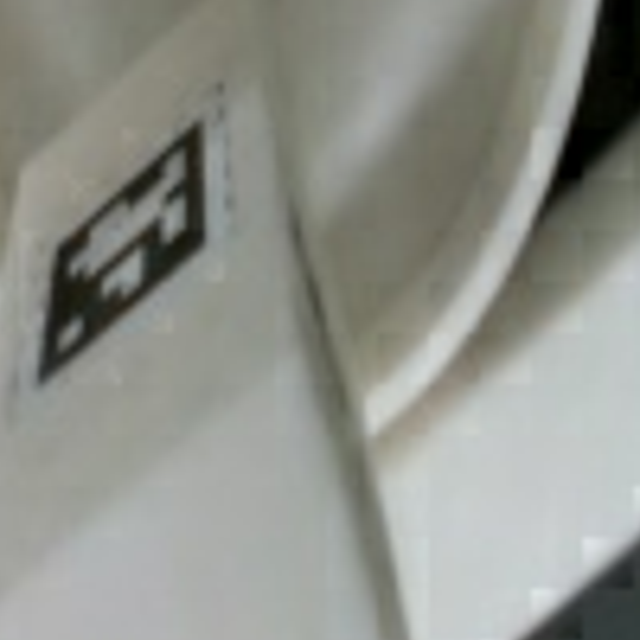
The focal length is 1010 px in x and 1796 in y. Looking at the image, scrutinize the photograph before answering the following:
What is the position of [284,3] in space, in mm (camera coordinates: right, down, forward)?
(-5, -28, 157)

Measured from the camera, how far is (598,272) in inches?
5.57

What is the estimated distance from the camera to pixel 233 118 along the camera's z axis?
0.367 feet

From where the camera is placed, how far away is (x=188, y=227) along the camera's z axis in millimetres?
102

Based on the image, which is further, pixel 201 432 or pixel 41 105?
pixel 41 105

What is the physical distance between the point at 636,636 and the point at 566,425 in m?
0.046

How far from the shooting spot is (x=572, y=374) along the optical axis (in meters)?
0.142

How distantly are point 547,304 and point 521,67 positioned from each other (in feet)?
0.064

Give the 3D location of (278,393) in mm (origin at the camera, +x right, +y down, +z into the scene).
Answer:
(-3, 3, 80)

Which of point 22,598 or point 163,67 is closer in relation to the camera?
point 22,598

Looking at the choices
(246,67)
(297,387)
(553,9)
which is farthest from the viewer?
(553,9)

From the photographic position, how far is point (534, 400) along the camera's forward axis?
0.142m

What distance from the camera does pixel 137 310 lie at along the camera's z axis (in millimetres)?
98

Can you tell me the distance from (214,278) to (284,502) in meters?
0.017

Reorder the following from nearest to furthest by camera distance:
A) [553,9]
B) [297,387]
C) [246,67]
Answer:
[297,387] < [246,67] < [553,9]

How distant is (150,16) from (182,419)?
81 mm

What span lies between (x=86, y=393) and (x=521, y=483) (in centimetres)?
7.0

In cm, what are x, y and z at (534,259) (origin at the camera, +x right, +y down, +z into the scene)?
(3.1, -0.5, 15.5)

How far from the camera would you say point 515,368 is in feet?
0.465

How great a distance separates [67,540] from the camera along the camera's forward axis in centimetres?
8.1

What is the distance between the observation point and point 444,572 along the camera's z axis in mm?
145

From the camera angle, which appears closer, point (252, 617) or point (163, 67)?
point (252, 617)

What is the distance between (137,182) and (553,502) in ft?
0.209
